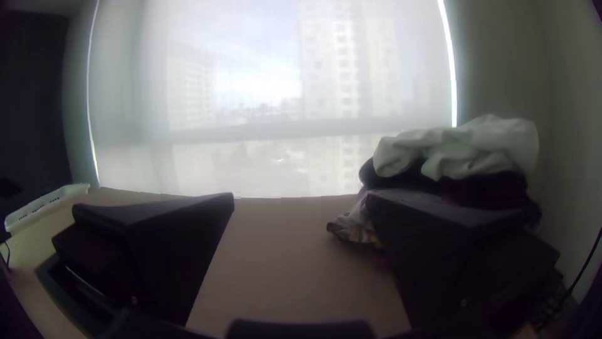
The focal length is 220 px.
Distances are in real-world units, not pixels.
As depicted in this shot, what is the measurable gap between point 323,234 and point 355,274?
0.414ft

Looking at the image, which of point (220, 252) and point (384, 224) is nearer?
point (384, 224)

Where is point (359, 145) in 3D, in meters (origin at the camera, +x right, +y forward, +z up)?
(0.207, 0.753, -0.005)

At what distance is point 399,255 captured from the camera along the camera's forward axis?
0.072 metres

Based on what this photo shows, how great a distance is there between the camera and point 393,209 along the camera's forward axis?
0.263ft

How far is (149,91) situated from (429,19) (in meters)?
1.202

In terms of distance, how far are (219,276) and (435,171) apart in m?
0.348

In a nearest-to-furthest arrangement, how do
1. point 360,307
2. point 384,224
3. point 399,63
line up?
point 384,224 → point 360,307 → point 399,63

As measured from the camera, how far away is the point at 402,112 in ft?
2.325

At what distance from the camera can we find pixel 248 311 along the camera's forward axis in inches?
8.27

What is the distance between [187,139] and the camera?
0.806m

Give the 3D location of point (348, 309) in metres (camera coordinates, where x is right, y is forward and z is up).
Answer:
(0.059, 0.209, -0.209)

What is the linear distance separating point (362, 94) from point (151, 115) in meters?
0.883

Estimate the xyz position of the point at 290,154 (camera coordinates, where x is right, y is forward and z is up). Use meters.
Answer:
(-0.042, 0.786, -0.037)

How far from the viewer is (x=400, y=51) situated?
26.17 inches

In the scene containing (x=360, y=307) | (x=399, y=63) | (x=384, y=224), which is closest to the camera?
(x=384, y=224)

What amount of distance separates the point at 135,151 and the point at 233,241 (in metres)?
0.827

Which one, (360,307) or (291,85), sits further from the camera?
(291,85)

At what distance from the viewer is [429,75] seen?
26.45 inches

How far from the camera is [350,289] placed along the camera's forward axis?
0.798 ft

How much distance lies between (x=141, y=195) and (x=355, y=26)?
3.140 feet

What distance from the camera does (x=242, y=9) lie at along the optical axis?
68.0cm

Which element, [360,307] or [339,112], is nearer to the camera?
[360,307]
